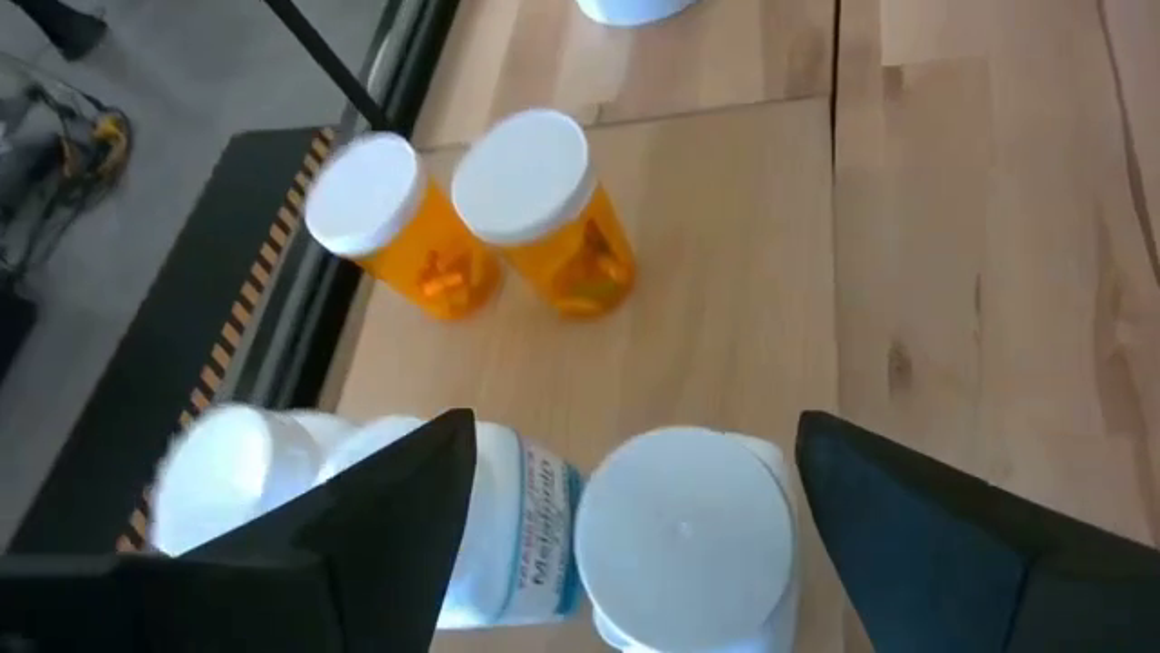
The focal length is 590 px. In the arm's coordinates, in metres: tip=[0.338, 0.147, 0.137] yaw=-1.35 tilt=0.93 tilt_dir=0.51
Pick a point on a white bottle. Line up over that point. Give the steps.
White bottle: pixel (689, 534)
Spot straight below the gripper: (643, 438)
Offset right in the picture ≈ 0.007 m
Offset up in the picture ≈ -0.017 m
Picture right, in the arm's axes = (cos(yaw), sin(yaw)) = (cos(-1.35), sin(-1.35)) = (0.219, -0.976)
Picture up, in the arm's axes = (-sin(yaw), cos(yaw)) = (0.976, 0.219)
Move = offset right × picture right + offset up × picture up = 0.007 × (0.219, -0.976) + (-0.017) × (0.976, 0.219) = (-0.015, -0.011) m
New position = tip + move = (0.338, 0.147) + (-0.015, -0.011) = (0.323, 0.136) m
Length of the move = √((-0.015)² + (-0.011)²) = 0.019 m
Already lined up (within 0.02 m)? 0.019 < 0.02, so yes
